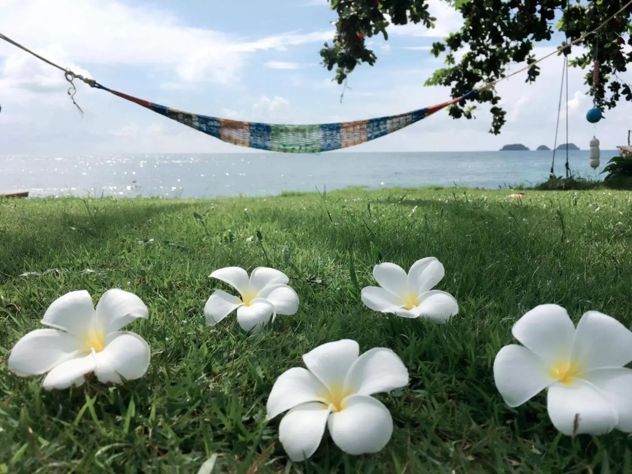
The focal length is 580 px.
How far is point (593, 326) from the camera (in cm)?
28.7
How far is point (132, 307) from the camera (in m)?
0.313
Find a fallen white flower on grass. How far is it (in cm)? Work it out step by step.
Location: (85, 341)
Endpoints: (7, 363), (148, 317)
Size in the image = sqrt((148 - 7)^2 + (363 - 317)^2) = 148 px
Real size: about 7.9 cm
Depth = focal length * real size / size in the image = 580 * 7.9 / 148 = 31.0 cm
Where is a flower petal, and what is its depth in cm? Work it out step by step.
Location: (42, 351)
Endpoints: (7, 364), (77, 339)
Size in the image = sqrt((77 - 7)^2 + (364 - 339)^2) = 74 px
Real size: about 4.0 cm
Depth = focal length * real size / size in the image = 580 * 4.0 / 74 = 31.4 cm
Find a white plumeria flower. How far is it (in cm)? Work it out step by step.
Location: (337, 399)
Endpoints: (279, 428), (404, 366)
Size in the image = sqrt((404 - 279)^2 + (428 - 366)^2) = 140 px
Real size: about 6.7 cm
Depth = focal length * real size / size in the image = 580 * 6.7 / 140 = 27.8 cm
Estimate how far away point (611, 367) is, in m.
0.278
